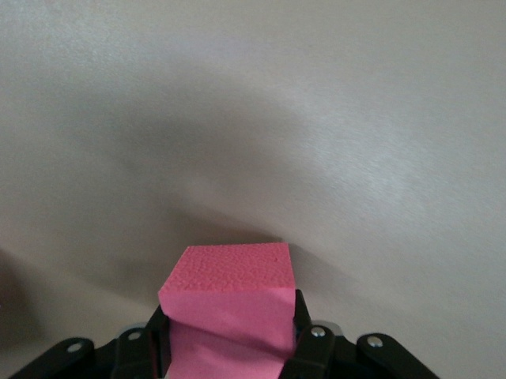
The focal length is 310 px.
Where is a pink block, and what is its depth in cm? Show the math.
Pixel: (227, 294)
Opposite edges: (165, 312), (293, 310)
Apparent size = sqrt((293 - 165)^2 + (312 - 310)^2) = 128 px
Actual size: about 5.5 cm
Distance = focal length * actual size / apparent size = 310 * 5.5 / 128 = 13.3 cm
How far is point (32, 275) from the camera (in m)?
0.198
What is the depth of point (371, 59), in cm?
16.3
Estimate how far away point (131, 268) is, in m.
0.192
